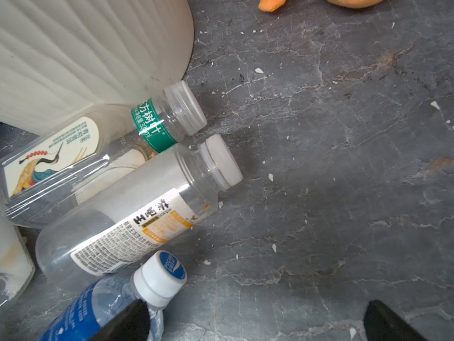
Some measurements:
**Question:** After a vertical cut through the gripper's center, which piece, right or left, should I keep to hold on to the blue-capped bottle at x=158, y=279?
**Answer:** left

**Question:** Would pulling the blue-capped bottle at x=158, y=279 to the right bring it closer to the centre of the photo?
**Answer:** yes

